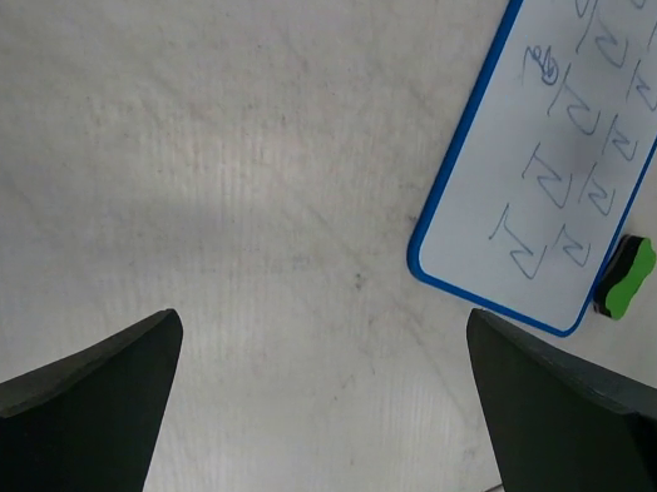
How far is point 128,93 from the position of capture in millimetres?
202

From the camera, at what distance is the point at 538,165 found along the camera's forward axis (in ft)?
1.123

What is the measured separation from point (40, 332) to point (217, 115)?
12.0 cm

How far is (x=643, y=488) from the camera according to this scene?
0.066 m

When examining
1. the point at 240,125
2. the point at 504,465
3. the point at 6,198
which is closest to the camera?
the point at 504,465

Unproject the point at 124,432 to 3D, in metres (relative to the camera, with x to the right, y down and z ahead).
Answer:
(-0.046, 0.042, 0.108)

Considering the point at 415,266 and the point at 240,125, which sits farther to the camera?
the point at 415,266

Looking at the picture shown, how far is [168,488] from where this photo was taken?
25.0cm

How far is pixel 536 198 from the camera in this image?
34.8cm

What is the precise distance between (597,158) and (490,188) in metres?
0.117

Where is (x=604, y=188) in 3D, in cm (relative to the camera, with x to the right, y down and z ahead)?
(21.6, -4.5, 39.0)

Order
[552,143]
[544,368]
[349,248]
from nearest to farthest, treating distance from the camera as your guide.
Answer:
[544,368]
[349,248]
[552,143]

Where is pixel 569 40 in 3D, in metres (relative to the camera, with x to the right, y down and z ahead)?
(0.161, -0.138, 0.336)

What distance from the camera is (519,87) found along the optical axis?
0.319 metres

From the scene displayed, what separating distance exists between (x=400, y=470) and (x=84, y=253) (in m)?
0.258

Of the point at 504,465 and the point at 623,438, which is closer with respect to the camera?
the point at 623,438

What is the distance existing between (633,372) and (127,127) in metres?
0.501

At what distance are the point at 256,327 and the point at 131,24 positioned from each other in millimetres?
150

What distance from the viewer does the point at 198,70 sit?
8.43 inches

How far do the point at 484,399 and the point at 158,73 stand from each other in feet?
0.580

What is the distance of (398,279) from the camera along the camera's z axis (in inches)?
11.85

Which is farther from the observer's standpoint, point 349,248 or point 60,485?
point 349,248

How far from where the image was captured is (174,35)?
0.677ft
